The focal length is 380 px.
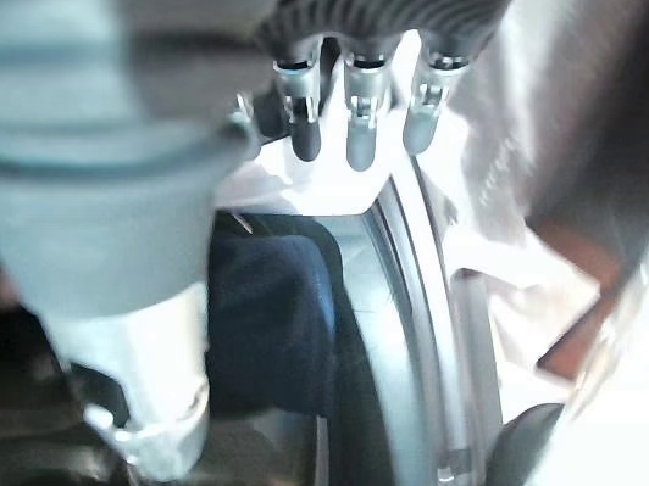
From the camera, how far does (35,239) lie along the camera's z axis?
60 mm

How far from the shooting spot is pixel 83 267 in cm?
6.4

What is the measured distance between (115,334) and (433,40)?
0.332ft

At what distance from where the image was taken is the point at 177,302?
3.01 inches

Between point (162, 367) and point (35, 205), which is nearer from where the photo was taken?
point (35, 205)

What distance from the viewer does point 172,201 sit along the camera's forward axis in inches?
2.48

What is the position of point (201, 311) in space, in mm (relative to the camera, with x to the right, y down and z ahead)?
(-28, 15, 86)

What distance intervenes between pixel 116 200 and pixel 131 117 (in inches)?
0.51

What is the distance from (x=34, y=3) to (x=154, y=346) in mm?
60

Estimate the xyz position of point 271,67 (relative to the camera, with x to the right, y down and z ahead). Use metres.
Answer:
(-0.009, -0.029, 0.064)

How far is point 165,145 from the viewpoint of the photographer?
57 millimetres

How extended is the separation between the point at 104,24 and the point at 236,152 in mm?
25

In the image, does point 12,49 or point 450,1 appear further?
point 450,1

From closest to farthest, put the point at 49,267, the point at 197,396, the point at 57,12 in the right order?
the point at 57,12 < the point at 49,267 < the point at 197,396

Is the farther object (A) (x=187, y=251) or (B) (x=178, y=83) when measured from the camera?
(A) (x=187, y=251)

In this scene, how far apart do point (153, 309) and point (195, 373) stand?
23mm

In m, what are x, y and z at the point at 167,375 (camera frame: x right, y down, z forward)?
(-0.034, 0.029, 0.082)

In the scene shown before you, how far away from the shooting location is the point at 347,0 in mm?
66

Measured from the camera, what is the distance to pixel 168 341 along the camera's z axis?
3.10 inches

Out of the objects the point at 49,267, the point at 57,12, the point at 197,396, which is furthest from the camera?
the point at 197,396

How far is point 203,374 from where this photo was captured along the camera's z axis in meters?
0.091

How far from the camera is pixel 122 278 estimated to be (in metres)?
0.067
